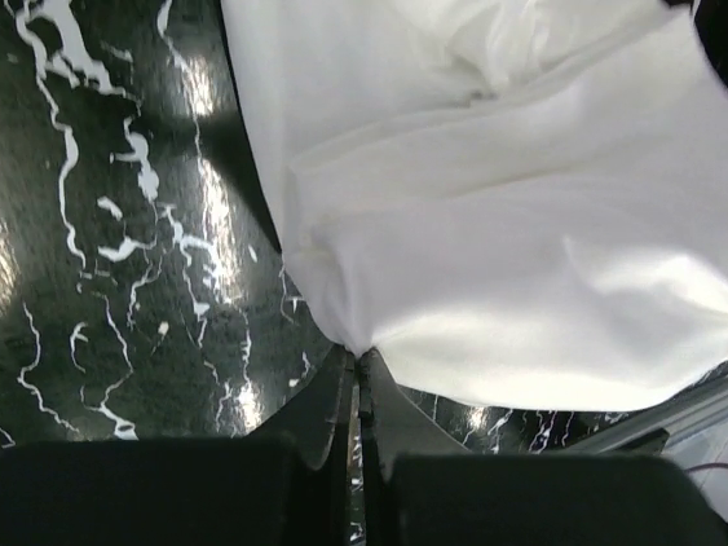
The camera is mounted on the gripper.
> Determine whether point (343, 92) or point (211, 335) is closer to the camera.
Point (343, 92).
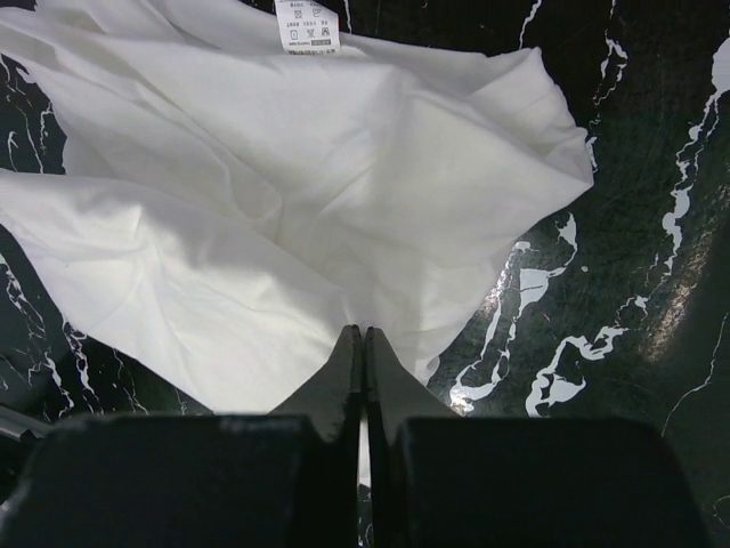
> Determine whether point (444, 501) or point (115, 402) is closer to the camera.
Point (444, 501).
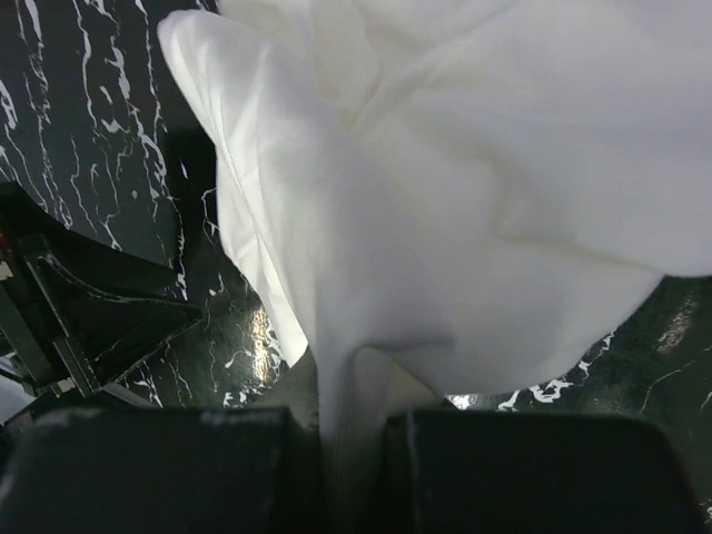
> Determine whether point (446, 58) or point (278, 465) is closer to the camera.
Point (278, 465).
